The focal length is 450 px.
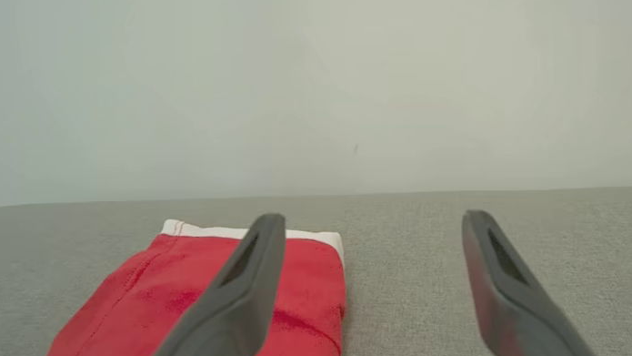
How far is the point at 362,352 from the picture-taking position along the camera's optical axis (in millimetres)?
274

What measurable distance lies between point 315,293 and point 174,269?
0.326 ft

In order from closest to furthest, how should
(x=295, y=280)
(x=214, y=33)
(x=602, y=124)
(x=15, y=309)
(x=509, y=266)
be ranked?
1. (x=509, y=266)
2. (x=295, y=280)
3. (x=15, y=309)
4. (x=602, y=124)
5. (x=214, y=33)

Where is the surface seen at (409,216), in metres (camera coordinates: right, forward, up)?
(0.093, 0.431, -0.037)

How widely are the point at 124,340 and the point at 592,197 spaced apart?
0.426 metres

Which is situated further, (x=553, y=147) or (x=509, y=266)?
(x=553, y=147)

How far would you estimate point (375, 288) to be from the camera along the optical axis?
0.329m

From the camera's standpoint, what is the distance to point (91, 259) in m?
0.443

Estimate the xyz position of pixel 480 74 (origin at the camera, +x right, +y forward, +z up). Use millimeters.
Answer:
(216, 568, 138)

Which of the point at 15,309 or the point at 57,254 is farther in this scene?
the point at 57,254

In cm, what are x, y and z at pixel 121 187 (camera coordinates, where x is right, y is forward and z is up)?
(-32.4, 80.7, -1.7)

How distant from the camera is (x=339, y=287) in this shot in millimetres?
288

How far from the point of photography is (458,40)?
0.561 metres

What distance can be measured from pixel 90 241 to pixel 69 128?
1.244 ft

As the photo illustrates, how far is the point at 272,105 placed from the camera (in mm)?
671

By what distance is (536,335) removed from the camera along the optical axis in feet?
0.221

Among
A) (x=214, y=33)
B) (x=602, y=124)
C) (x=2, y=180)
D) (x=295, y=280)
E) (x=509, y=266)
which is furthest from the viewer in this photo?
(x=2, y=180)

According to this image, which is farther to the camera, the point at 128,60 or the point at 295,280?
the point at 128,60

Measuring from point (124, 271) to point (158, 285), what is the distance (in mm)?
39

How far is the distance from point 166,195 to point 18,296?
391mm

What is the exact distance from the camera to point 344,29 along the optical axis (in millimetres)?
599

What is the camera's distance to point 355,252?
1.247 feet

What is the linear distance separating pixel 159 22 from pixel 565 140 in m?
0.584
